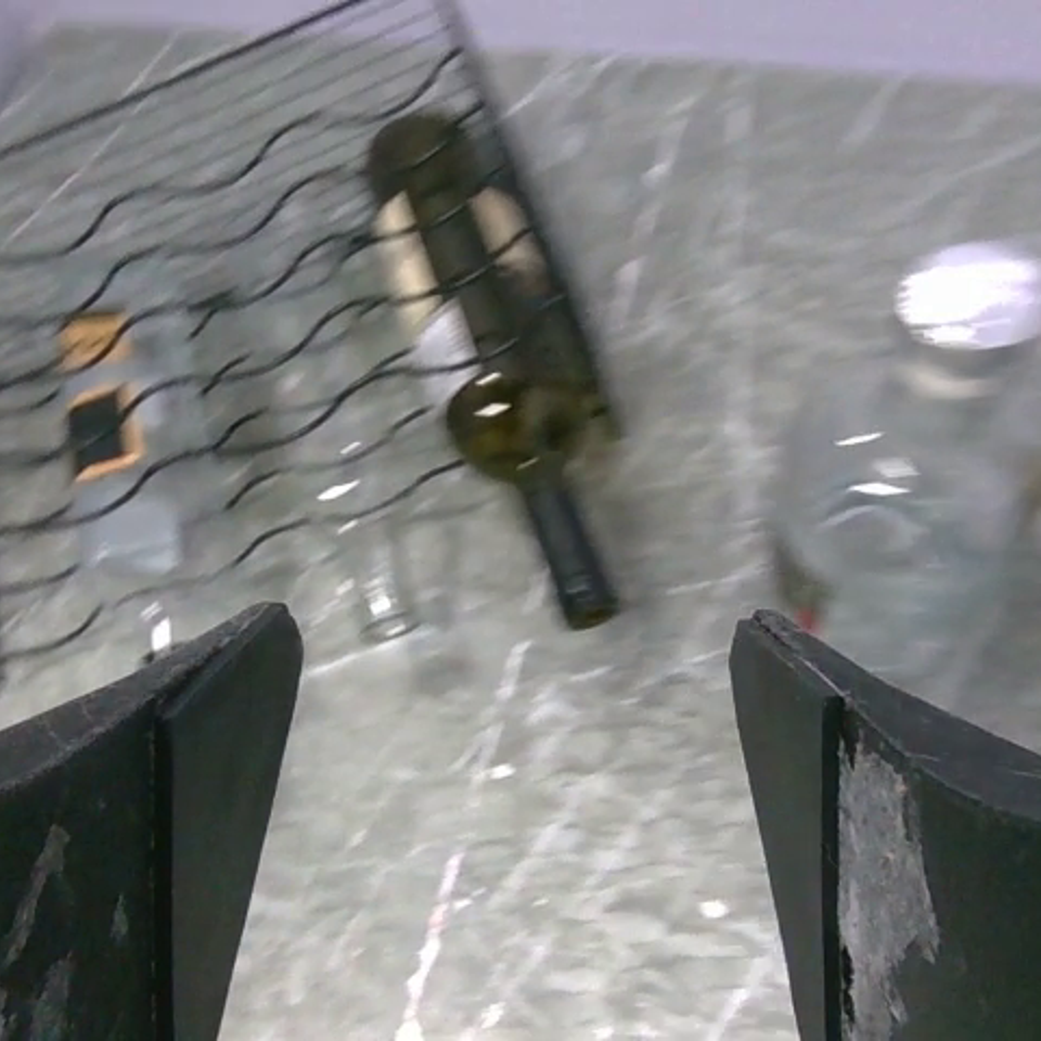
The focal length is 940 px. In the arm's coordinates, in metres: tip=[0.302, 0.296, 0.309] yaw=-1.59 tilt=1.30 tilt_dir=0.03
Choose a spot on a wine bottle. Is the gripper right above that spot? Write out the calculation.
Wine bottle: pixel (517, 406)
Where the gripper would land: (666, 830)
Error right in the image ≈ -0.055 m
Error up in the image ≈ 0.182 m
Image right, in the arm's axes = (cos(yaw), sin(yaw)) = (cos(-1.59), sin(-1.59)) = (-0.019, -1.000)
Image up, in the arm's axes = (-sin(yaw), cos(yaw)) = (1.000, -0.019)
Move = error right * image right + error up * image up = -0.055 * (-0.019, -1.000) + 0.182 * (1.000, -0.019) = (0.183, 0.052) m
Goal = tip + move = (0.302, 0.296) + (0.183, 0.052) = (0.485, 0.348) m
Length of the move = sqrt(0.183^2 + 0.052^2) = 0.190 m
Lined up (within 0.02 m)? 0.190 >= 0.02, so no
